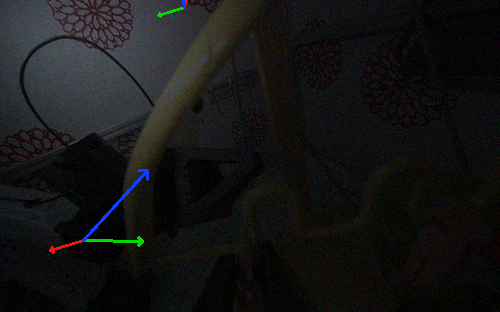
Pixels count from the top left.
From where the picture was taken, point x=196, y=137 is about 20.2 cm away.
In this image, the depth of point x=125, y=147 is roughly 58.2 cm.
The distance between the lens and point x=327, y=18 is 51.3 cm.
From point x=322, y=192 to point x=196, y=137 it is 51.1 cm.
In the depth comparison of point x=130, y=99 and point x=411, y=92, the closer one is point x=411, y=92.
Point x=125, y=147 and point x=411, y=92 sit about 82.3 cm from each other.
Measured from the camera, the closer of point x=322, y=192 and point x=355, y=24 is point x=355, y=24.
